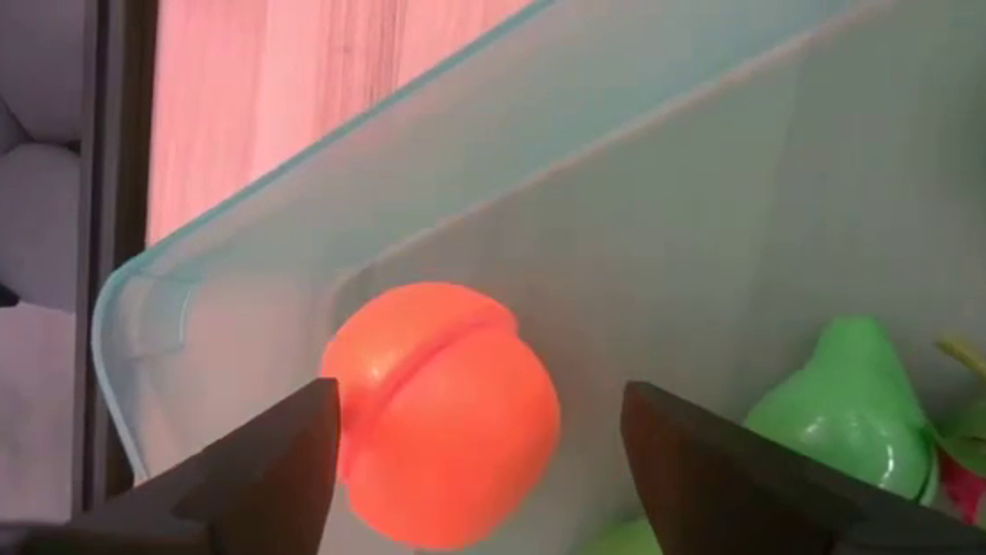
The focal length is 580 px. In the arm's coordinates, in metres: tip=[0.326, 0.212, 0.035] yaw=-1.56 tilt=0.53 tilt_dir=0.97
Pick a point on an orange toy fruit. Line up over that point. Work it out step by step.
Orange toy fruit: at (448, 397)
Going straight down, the gripper lands at: (489, 412)
Offset right in the image ≈ -0.005 m
Offset up in the image ≈ 0.004 m
Image right, in the arm's axes = (cos(yaw), sin(yaw)) = (cos(-1.56), sin(-1.56)) = (0.011, -1.000)
Image up, in the arm's axes = (-sin(yaw), cos(yaw)) = (1.000, 0.011)
Move = offset right * image right + offset up * image up = -0.005 * (0.011, -1.000) + 0.004 * (1.000, 0.011) = (0.004, 0.005) m
New position = tip + move = (0.326, 0.212) + (0.004, 0.005) = (0.330, 0.217) m
Distance to move = sqrt(0.004^2 + 0.005^2) = 0.006 m
Lined up before the move (within 0.02 m)? 0.006 < 0.02, so yes
